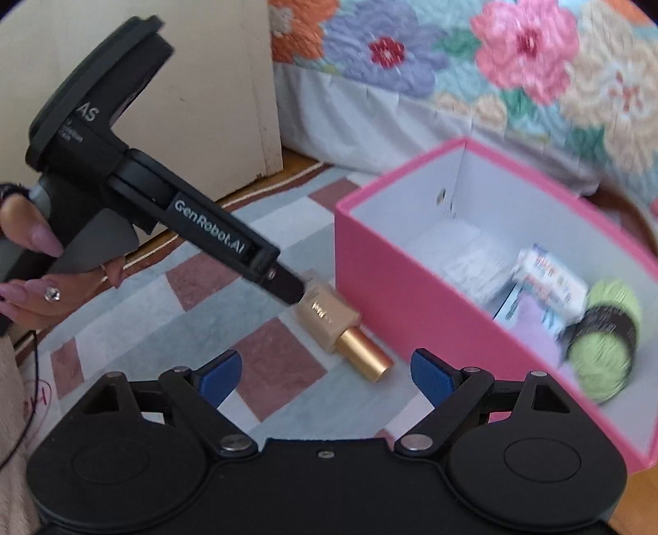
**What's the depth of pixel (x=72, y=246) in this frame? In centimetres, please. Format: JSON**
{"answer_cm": 11.5}

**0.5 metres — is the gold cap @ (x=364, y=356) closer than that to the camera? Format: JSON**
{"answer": true}

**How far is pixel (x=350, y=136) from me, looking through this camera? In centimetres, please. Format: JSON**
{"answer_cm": 40.3}

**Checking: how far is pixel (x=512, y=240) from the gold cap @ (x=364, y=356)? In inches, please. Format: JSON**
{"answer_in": 9.1}

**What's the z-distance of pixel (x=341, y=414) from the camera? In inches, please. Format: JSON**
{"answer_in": 8.8}

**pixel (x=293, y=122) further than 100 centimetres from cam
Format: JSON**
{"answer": false}

